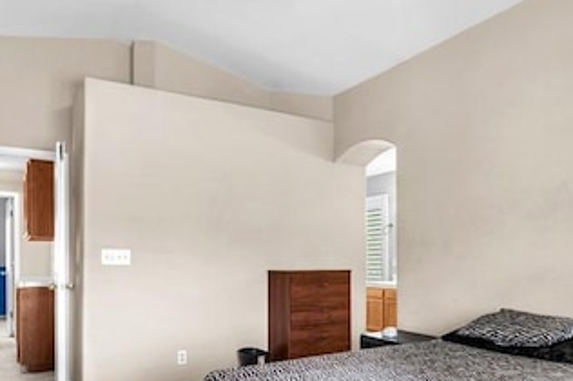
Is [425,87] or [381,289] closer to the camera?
[425,87]

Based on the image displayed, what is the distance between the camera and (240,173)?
4.60 metres

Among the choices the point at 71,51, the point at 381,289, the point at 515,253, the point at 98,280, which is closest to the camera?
the point at 515,253

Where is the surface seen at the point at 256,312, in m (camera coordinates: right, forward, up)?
(-0.27, 4.52, -1.14)

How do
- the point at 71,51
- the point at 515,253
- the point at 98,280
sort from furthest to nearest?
the point at 71,51, the point at 98,280, the point at 515,253

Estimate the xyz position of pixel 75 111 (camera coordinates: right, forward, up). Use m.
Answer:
(-1.77, 4.50, 0.62)

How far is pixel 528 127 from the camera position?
10.6 feet

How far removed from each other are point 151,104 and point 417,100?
2156 millimetres

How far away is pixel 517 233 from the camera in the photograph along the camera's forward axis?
320cm

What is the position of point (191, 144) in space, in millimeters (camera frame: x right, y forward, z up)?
(-793, 4407, 358)

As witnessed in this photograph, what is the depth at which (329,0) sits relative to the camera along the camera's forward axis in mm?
3782

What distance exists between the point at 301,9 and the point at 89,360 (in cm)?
307

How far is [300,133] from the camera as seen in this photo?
4.97 m

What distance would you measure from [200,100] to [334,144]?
4.63ft

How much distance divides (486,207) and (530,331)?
1.03 metres

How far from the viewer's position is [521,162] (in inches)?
128

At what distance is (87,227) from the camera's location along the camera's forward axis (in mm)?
3904

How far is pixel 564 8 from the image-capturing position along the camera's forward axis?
10.2 ft

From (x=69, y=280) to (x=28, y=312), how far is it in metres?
1.27

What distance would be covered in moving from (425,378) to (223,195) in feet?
9.13

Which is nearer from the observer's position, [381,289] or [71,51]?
[71,51]

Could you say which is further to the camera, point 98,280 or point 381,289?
point 381,289

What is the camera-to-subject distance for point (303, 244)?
4.84m
